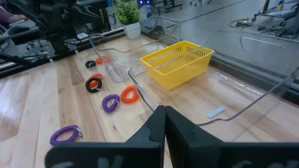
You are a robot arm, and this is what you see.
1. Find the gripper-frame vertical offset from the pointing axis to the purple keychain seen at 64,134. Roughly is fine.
I'd say 148 millimetres down.
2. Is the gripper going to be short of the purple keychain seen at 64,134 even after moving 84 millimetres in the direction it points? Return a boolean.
true
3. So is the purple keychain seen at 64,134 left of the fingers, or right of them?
My answer: left.
